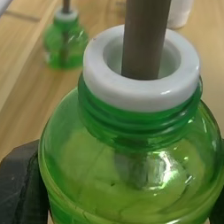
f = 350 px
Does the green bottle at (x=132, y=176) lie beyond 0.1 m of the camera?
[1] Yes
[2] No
2
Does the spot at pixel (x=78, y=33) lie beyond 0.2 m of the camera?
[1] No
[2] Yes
2
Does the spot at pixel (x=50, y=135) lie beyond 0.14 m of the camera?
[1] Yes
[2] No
2
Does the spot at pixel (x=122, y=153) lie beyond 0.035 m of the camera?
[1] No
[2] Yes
2
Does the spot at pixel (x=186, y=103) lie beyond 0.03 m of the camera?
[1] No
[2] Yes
2
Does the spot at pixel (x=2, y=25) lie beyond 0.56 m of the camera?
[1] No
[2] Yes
1
